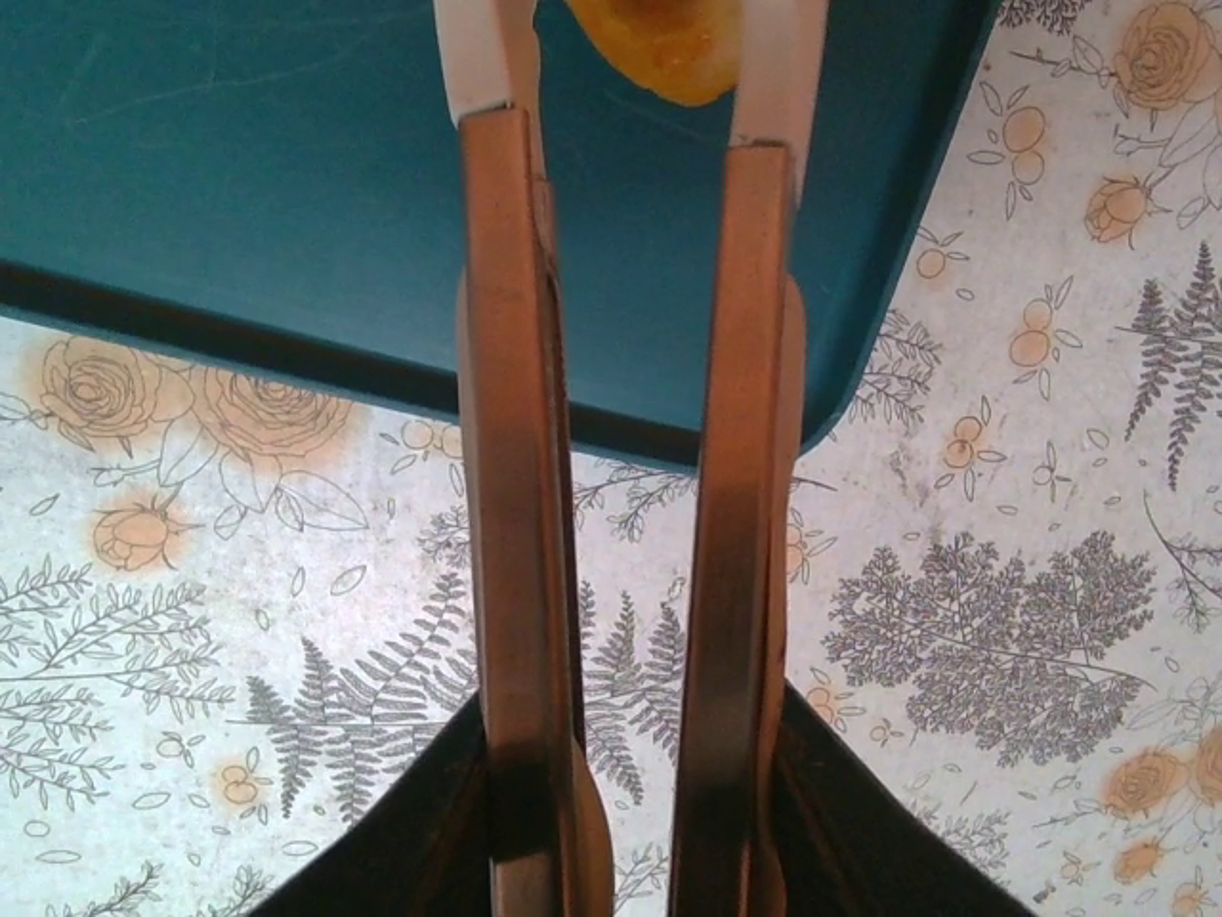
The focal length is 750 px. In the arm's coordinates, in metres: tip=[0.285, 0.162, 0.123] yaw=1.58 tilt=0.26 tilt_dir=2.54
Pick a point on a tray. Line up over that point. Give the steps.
Tray: pixel (249, 172)
Where the gripper would land: (629, 714)
Gap right in the picture ≈ -0.069 m
Gap up in the picture ≈ 0.079 m
Picture right, in the arm's axes = (cos(yaw), sin(yaw)) = (cos(1.58), sin(1.58)) = (-0.009, 1.000)
Picture up, in the arm's axes = (-sin(yaw), cos(yaw)) = (-1.000, -0.009)
Move = gap right · picture right + gap up · picture up = -0.069 · (-0.009, 1.000) + 0.079 · (-1.000, -0.009) = (-0.078, -0.070) m
Target = tip + move = (0.285, 0.162) + (-0.078, -0.070) = (0.207, 0.092) m
Length of the move = √((-0.078)² + (-0.070)²) = 0.105 m
Lined up before the move (within 0.02 m)? 0.105 ≥ 0.02, so no
